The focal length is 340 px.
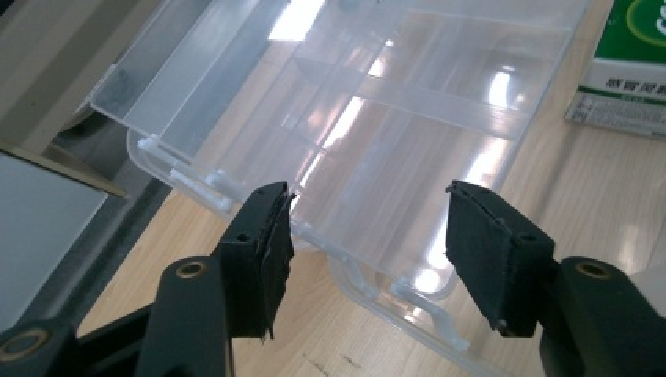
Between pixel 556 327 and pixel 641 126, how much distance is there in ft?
0.941

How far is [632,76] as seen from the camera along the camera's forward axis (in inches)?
9.02

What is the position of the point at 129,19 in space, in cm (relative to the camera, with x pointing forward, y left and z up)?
(116.1, 70.1, 57.9)

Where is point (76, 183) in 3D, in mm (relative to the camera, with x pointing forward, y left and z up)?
(1185, 903, 17)

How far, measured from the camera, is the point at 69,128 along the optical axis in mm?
1567

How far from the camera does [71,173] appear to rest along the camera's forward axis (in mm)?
1169

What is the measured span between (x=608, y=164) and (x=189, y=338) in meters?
0.332

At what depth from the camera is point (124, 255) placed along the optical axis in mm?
1240

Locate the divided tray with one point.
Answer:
(377, 118)

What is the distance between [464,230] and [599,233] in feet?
0.771

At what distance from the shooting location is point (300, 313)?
0.315m

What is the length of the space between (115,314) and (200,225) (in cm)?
14.0

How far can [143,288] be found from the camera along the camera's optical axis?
0.389 m

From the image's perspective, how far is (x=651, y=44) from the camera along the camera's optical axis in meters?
0.222

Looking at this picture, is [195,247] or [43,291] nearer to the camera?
[195,247]

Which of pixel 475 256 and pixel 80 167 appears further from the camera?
pixel 80 167

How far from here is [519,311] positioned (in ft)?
0.243

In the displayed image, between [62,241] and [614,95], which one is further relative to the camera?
[62,241]
